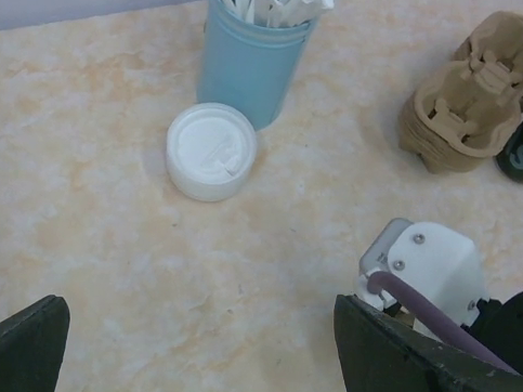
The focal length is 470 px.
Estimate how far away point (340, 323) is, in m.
0.14
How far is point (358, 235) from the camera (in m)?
0.52
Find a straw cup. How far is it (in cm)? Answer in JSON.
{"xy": [255, 69], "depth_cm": 45.6}
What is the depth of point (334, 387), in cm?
46.0
